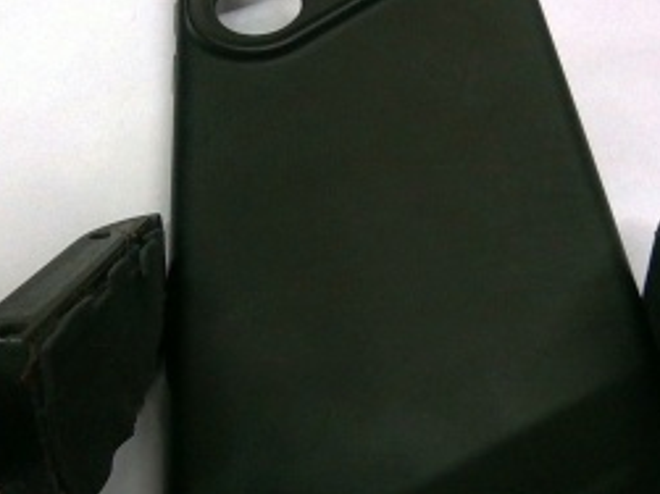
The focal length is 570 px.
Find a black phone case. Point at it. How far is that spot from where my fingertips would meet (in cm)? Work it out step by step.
Where the fingertips would meet: pixel (401, 267), depth ≈ 11.4 cm
Black phone case: pixel (419, 398), depth ≈ 8.1 cm
Ahead = object depth - fingertip depth = 8.1 - 11.4 = -3.3 cm
Right of the fingertips ≈ 0.0 cm
Down from the fingertips ≈ 1.6 cm
Total distance = sqrt(ahead^2 + right^2 + down^2) = sqrt((-3.3)^2 + 0.0^2 + 1.6^2) = 3.7 cm
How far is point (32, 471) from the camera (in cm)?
6.0
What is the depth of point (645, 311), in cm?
8.5
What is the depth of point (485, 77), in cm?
11.2
